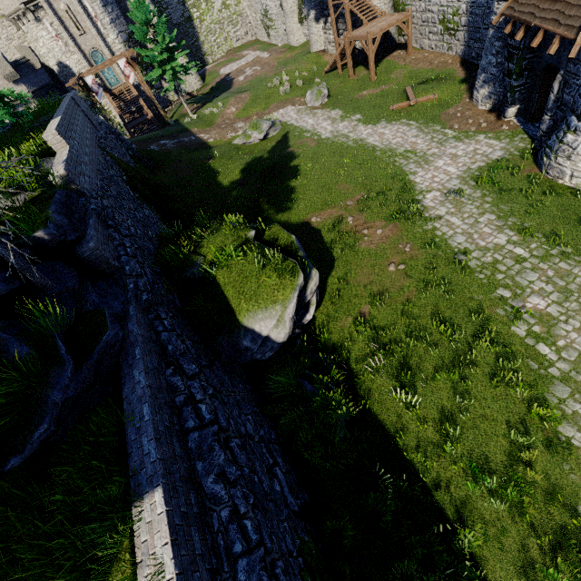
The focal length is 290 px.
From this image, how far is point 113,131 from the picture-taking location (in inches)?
837

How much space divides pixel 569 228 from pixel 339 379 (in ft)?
32.4

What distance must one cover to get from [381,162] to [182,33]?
50344 mm

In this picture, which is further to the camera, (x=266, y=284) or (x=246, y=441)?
(x=266, y=284)

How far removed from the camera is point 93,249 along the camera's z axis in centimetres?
750

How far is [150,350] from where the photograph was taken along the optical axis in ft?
22.0

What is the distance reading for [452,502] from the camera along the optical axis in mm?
6887

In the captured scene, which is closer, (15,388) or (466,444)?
(15,388)

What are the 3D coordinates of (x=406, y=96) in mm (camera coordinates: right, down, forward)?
(8342, -13969, 20938)

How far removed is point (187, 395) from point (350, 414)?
4.33m

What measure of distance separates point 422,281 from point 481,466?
237 inches

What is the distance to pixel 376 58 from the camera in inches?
1044

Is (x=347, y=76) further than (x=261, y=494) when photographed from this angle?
Yes

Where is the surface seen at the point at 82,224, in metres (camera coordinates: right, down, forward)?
(-5.80, -1.83, 8.09)

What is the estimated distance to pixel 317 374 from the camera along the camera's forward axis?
9.73 meters

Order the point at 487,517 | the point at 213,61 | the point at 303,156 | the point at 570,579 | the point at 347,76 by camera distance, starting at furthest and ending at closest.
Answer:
1. the point at 213,61
2. the point at 347,76
3. the point at 303,156
4. the point at 487,517
5. the point at 570,579

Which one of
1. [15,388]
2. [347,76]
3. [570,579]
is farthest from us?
[347,76]

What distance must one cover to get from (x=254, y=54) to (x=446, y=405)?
54.2 meters

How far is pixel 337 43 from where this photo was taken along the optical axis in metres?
28.2

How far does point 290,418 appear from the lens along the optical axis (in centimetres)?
831

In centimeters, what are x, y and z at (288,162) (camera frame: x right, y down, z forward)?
(-16, -889, 2025)

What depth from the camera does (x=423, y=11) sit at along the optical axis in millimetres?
23047

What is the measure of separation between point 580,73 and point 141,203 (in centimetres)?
1901
